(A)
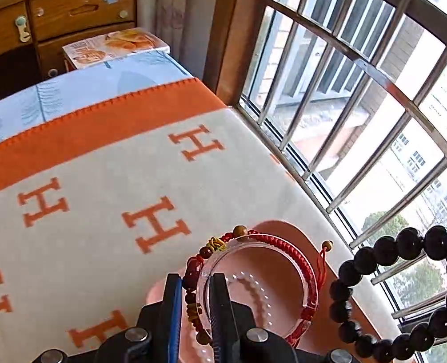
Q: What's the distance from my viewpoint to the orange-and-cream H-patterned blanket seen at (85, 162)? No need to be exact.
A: 258 millimetres
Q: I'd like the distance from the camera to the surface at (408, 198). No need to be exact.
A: 487 millimetres
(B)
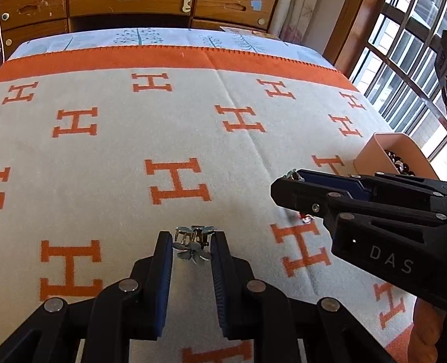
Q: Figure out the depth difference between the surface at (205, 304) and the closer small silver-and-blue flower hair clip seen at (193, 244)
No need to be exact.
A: 26 millimetres
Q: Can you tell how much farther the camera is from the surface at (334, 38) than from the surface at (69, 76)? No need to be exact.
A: 512 millimetres
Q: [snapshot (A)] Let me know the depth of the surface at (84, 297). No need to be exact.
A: 182 millimetres
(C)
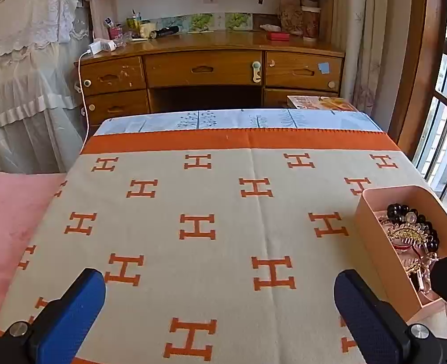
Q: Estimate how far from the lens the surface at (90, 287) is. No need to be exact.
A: 92 millimetres
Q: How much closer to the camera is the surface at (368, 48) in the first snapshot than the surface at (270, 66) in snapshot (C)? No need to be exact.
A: 554 millimetres
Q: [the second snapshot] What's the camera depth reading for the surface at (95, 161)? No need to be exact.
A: 186 millimetres
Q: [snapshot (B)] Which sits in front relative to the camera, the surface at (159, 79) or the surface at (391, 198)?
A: the surface at (391, 198)
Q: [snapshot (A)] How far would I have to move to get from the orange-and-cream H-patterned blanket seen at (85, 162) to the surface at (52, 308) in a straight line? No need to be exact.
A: 152 millimetres
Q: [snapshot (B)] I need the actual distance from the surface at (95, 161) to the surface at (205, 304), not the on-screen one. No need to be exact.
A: 144 millimetres
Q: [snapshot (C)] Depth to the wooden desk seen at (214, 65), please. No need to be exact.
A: 1056 millimetres
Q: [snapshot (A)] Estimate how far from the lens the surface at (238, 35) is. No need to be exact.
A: 716 millimetres
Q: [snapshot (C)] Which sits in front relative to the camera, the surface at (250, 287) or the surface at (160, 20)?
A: the surface at (250, 287)
